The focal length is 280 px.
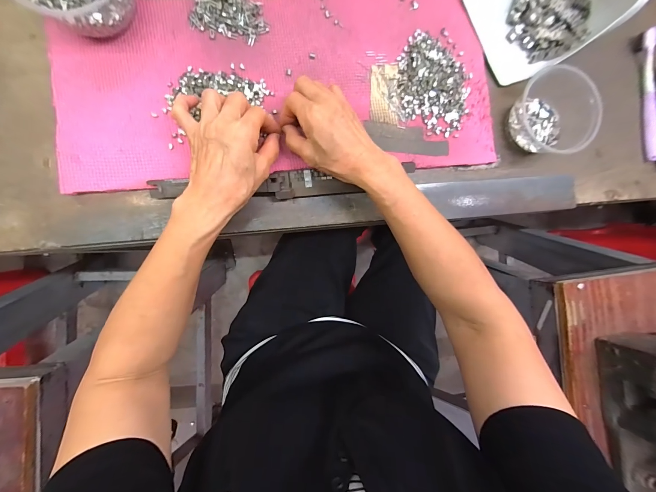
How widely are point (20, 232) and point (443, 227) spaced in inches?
18.46

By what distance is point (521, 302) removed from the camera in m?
0.520

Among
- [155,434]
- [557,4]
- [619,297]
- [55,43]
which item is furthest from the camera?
[619,297]

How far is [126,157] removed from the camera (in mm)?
316

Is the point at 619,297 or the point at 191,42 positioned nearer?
the point at 191,42

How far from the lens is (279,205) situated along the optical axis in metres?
0.353

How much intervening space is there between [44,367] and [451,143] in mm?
635

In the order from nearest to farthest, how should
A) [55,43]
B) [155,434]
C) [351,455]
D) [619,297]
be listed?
[351,455] → [155,434] → [55,43] → [619,297]

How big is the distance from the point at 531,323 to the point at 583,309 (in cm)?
8.0

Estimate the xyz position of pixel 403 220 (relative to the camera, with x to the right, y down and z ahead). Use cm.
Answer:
(7.9, -2.7, 29.2)

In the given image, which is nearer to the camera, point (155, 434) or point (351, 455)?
point (351, 455)

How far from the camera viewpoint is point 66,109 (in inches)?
12.16

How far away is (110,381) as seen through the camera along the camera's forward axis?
25.6 centimetres

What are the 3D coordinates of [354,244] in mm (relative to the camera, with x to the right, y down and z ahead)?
(47, -3, 499)

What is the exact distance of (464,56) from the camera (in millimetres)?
368

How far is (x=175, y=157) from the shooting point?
323 mm

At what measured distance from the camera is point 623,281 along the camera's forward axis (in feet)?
1.460

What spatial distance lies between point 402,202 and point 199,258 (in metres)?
0.216

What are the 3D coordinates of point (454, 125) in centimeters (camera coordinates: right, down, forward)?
(16.5, -15.7, 36.1)

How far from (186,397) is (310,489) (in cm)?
105.4

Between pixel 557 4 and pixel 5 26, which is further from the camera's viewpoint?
pixel 557 4

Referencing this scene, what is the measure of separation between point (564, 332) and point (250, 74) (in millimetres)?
593

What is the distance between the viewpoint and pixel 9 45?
31.0cm
